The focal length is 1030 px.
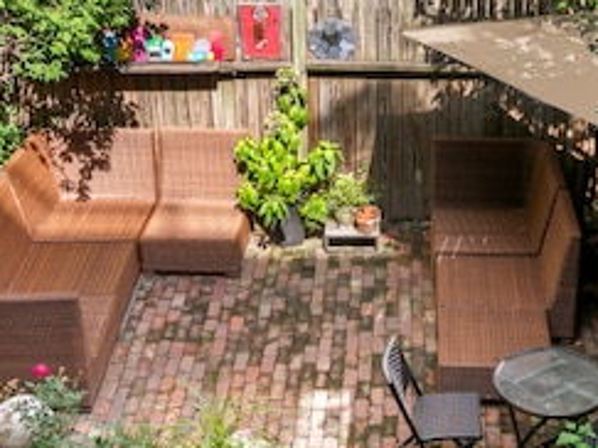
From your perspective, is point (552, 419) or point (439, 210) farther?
point (439, 210)

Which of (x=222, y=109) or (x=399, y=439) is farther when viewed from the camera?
(x=222, y=109)

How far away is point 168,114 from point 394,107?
203 centimetres

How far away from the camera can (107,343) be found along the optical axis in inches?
295

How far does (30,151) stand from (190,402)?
292cm

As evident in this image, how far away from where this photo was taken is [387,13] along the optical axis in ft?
29.0

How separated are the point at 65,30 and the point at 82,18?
16 cm

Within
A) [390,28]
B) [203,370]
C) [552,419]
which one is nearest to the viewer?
[552,419]

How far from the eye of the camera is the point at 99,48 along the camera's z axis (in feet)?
29.0

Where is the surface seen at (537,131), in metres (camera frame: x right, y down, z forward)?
(2.14, -0.83, 9.05)

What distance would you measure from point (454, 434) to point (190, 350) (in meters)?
2.43

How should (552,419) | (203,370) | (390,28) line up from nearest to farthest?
(552,419), (203,370), (390,28)

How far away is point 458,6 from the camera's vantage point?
8.75 metres

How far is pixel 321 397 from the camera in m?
7.21

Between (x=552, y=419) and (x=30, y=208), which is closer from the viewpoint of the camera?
(x=552, y=419)

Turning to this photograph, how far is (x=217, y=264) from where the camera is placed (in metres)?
8.56

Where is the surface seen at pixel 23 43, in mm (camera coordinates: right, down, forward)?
(-2150, -1421, 8409)

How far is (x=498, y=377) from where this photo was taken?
6409 mm

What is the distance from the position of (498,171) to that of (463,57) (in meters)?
1.66

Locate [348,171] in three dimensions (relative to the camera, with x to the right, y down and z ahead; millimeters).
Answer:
(462, -483, 9435)

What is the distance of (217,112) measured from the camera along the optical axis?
30.6 ft

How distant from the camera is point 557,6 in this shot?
8344mm

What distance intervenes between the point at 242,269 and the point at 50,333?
2272mm
